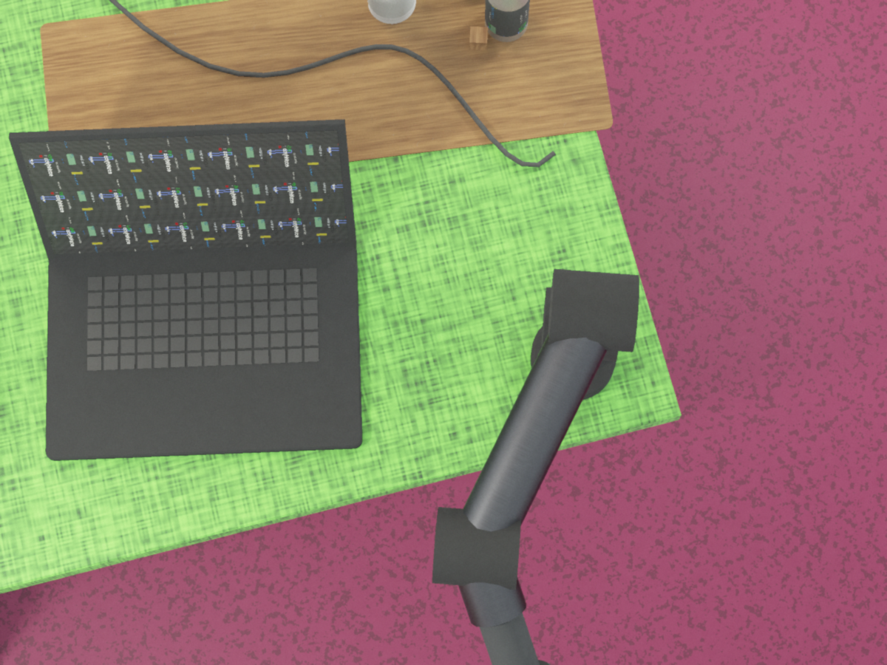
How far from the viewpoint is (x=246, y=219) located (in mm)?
2132

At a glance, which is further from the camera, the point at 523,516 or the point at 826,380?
the point at 826,380

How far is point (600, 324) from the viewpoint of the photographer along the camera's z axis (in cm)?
174.4

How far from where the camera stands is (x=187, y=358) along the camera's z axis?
2148 millimetres

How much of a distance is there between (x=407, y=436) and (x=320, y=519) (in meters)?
0.652

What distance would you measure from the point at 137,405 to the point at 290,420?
173 mm

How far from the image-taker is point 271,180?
2.075 m

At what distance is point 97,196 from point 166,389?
23.2 centimetres

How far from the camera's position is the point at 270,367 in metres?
2.145

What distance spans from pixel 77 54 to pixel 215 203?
305 millimetres

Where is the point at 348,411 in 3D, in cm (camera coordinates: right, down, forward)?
(-10.7, 8.9, 213.1)

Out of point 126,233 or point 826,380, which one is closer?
point 126,233

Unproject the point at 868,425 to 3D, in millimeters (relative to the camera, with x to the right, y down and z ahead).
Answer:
(627, 137, 2784)

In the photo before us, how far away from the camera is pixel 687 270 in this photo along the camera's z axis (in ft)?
9.347

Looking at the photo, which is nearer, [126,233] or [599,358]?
[599,358]

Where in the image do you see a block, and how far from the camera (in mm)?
[478,38], 2238 mm

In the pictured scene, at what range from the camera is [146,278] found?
217.2cm

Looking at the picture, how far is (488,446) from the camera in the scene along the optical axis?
83.90 inches
